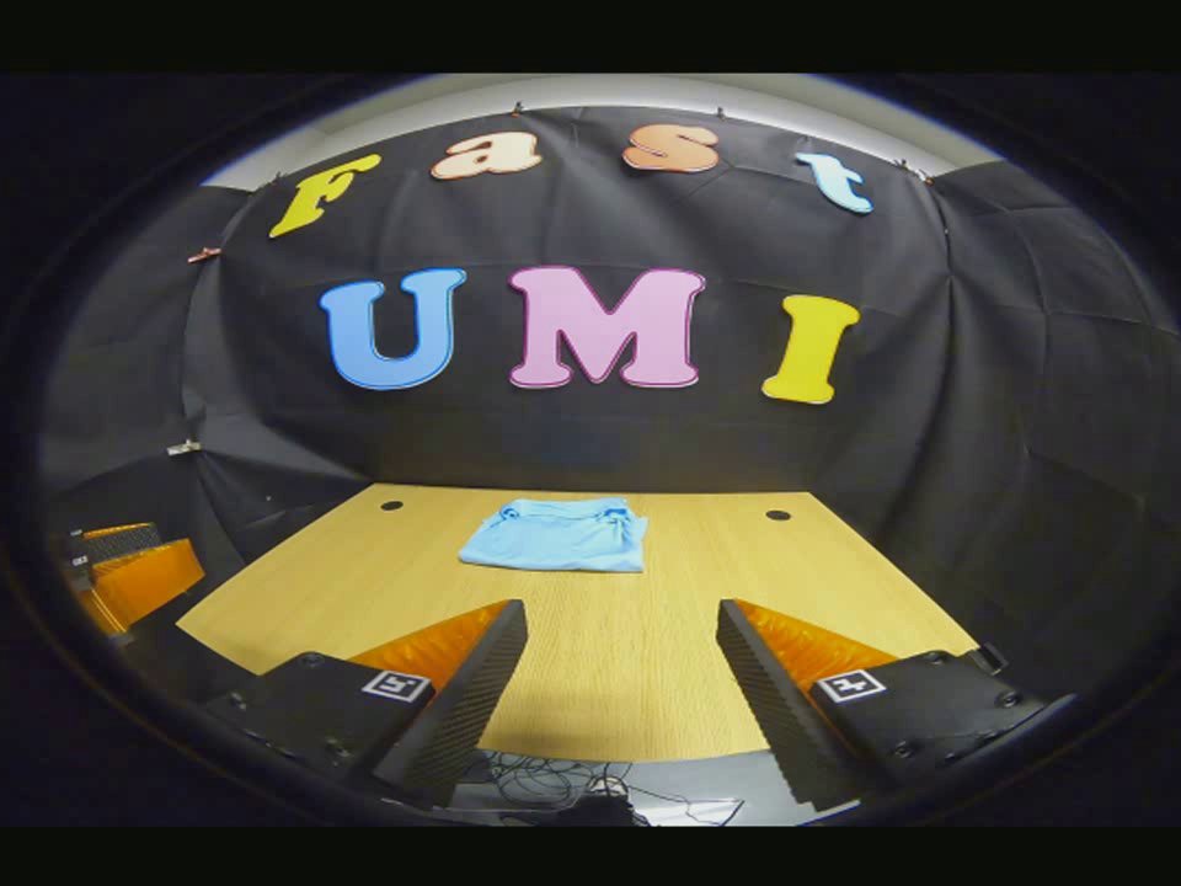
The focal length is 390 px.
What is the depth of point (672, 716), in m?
0.18
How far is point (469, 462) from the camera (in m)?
0.48
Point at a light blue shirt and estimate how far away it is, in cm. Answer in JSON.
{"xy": [540, 533], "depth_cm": 38.8}
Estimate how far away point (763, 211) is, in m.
0.34
